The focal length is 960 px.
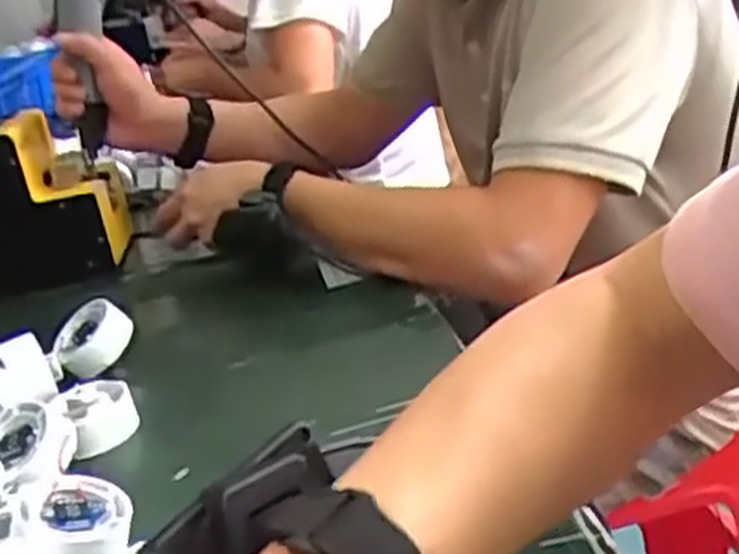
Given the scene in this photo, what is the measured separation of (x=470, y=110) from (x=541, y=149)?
0.944 ft

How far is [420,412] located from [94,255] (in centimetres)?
59.4

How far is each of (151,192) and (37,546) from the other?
2.254ft

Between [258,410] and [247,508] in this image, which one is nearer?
[247,508]

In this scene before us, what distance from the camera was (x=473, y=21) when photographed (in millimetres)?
835

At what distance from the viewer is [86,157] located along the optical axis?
898 mm

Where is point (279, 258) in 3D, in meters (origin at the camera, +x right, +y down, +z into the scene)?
(-0.074, -0.015, 0.792)

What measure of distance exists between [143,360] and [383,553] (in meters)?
0.434

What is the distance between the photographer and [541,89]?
0.667m

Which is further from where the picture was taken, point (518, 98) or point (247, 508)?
point (518, 98)

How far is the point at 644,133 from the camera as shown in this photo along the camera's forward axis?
692mm

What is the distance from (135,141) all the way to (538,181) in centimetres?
43.1

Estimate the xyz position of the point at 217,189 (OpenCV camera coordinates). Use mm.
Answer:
(-128, -74, 808)

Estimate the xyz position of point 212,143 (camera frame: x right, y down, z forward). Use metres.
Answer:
(-0.165, -0.141, 1.011)

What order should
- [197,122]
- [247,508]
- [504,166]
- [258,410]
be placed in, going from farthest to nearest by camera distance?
[197,122], [504,166], [258,410], [247,508]

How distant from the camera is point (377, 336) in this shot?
660mm

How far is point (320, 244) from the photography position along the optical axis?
0.754 meters

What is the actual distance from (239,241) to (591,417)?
1.625 ft

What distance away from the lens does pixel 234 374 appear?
63.8 cm

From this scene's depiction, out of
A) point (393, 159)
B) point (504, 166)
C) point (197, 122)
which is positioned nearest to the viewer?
point (504, 166)

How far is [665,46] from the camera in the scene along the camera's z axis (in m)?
0.691

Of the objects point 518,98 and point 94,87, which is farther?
point 94,87

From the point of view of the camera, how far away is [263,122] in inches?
39.11
